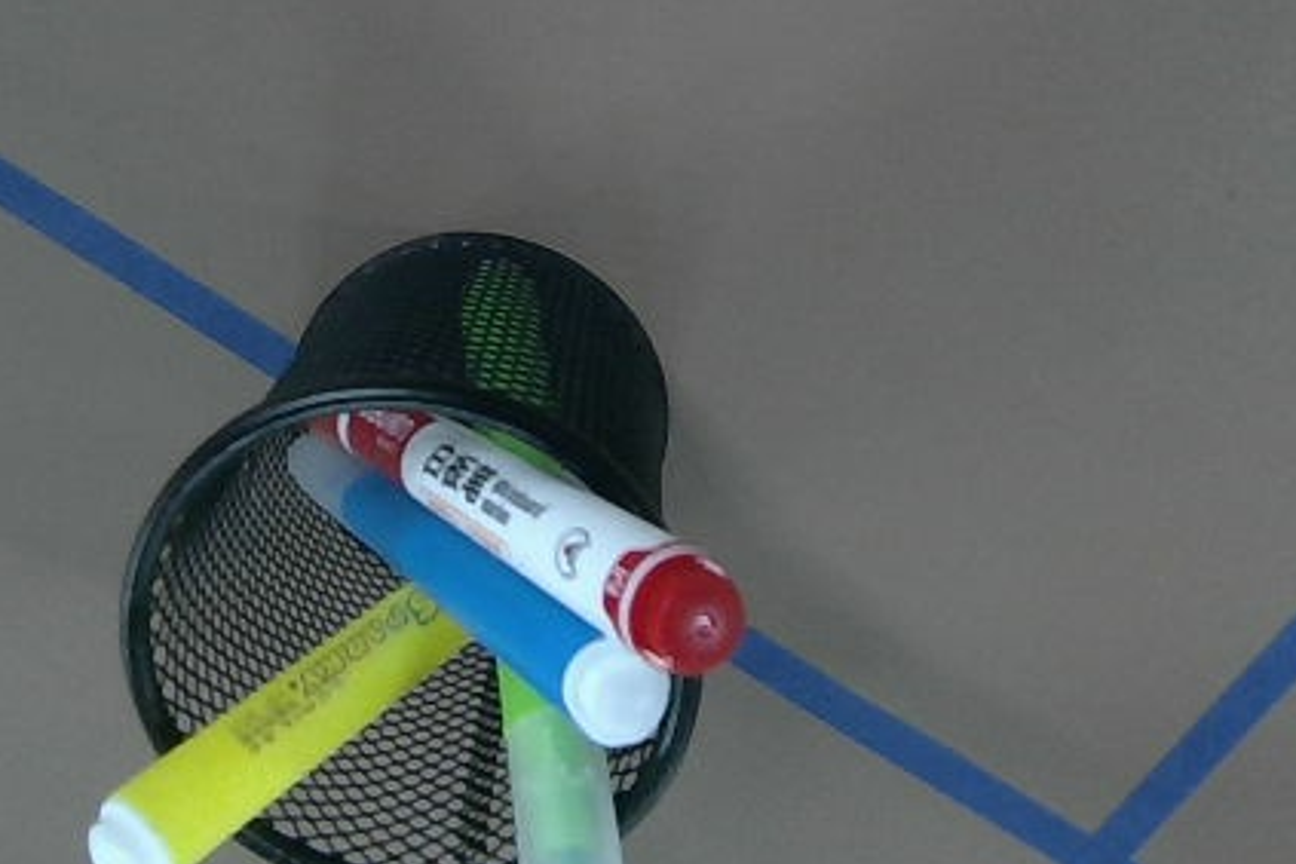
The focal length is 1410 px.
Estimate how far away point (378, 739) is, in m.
0.260
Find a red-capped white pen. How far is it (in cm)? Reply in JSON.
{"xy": [525, 525], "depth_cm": 20.1}
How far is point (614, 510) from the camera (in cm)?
19.4
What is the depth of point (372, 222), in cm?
29.9
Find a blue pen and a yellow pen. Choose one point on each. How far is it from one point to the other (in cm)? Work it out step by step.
Blue pen: pixel (464, 595), depth ≈ 21.9 cm
Yellow pen: pixel (283, 727), depth ≈ 22.3 cm
Difference in the image plane ≈ 3.6 cm
Depth difference = 22.3 − 21.9 = 0.4 cm
Distance = √(difference in the image plane² + depth difference²) = √(3.6² + 0.4²) = 3.6 cm
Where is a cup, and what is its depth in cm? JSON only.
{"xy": [252, 513], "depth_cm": 27.6}
